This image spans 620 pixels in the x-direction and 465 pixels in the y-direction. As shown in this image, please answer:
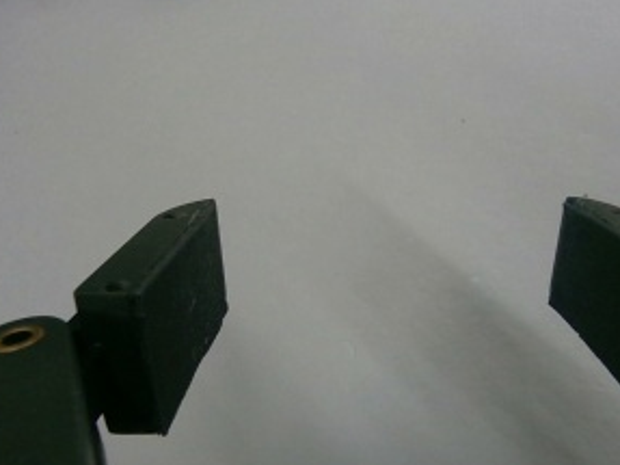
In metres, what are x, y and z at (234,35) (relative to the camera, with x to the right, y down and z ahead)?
(-0.034, -0.090, 0.220)

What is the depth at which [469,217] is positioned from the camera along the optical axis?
0.469ft

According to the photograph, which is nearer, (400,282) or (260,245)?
(400,282)

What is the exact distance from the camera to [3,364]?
6.7 centimetres

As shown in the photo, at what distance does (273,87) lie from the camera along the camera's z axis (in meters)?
0.197

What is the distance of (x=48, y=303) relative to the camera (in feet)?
0.594

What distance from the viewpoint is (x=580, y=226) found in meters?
0.088

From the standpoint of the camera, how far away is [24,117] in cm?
24.0

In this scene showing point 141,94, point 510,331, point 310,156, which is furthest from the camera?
point 141,94

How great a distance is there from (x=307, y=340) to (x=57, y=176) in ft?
0.463

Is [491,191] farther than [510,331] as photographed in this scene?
Yes

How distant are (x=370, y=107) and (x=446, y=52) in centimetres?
3.7

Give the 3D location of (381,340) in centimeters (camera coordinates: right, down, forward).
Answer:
(2.1, 3.1, 13.5)

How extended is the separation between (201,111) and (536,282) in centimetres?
14.8

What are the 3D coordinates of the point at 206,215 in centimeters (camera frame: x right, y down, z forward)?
(-2.1, -0.4, 9.9)

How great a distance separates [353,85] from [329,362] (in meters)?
0.107

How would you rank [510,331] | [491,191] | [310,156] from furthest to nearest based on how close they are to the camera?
[310,156]
[491,191]
[510,331]

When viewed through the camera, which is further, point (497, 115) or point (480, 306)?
point (497, 115)

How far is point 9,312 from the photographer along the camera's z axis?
7.31 inches

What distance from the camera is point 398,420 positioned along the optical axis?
123 millimetres

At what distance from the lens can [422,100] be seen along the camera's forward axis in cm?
17.0

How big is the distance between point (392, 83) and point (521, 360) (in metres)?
0.111

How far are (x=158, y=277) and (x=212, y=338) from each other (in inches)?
1.11
